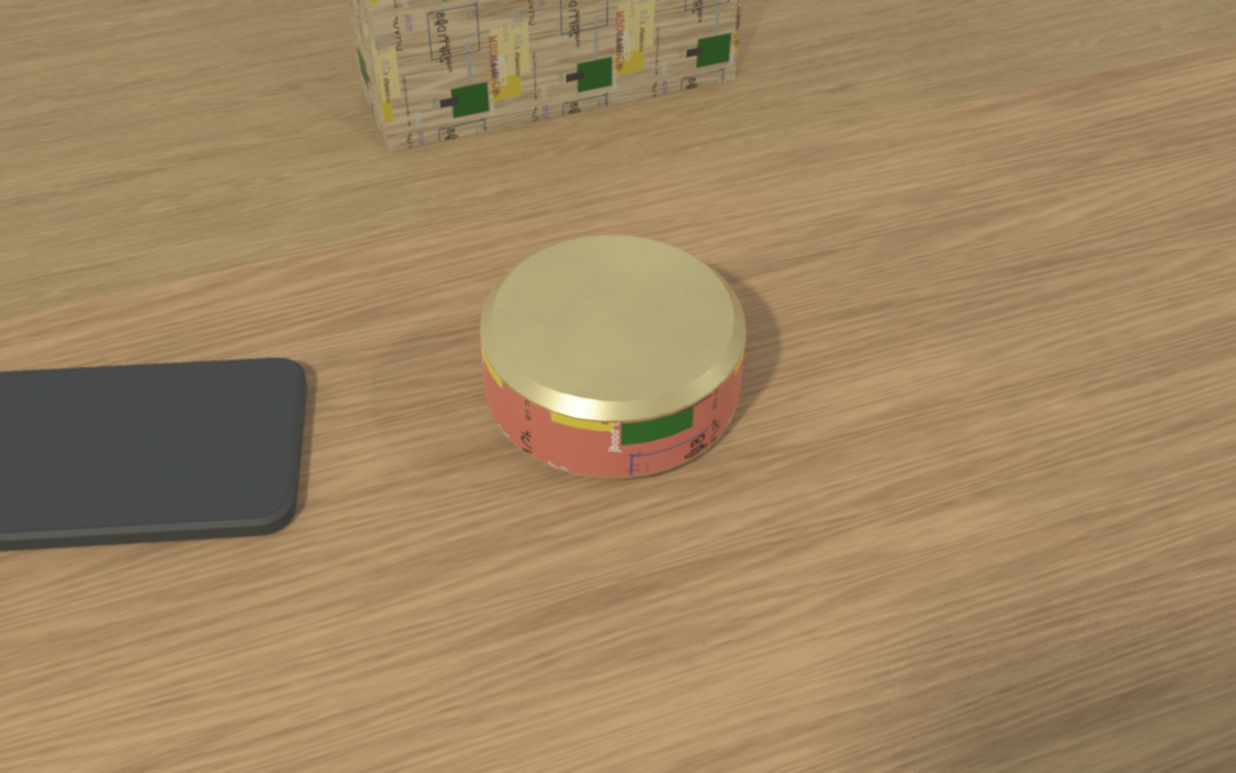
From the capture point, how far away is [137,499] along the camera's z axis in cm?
42.9

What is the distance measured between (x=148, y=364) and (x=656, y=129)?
52.88 inches

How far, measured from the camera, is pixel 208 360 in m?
0.47

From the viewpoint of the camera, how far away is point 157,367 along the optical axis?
468mm

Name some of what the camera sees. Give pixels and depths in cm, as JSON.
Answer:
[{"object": "can", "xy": [612, 356], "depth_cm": 43.6}]

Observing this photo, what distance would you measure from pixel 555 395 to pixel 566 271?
0.06m

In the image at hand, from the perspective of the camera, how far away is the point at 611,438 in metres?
0.43

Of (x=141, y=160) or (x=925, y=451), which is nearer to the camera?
(x=925, y=451)

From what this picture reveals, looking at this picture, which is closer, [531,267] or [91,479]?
[91,479]

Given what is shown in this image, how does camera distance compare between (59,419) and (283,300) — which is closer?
(59,419)

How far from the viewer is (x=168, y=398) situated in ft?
1.50

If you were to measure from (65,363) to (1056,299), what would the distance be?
0.35 meters

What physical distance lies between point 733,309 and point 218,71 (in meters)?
1.54

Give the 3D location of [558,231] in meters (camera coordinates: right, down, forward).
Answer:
(-0.022, -0.058, 0.531)

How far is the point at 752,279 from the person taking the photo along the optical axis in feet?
1.68

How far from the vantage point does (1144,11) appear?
1964mm

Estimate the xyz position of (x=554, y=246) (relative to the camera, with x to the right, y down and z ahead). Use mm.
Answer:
(-21, -47, 471)

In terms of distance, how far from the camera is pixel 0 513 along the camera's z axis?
0.42 meters
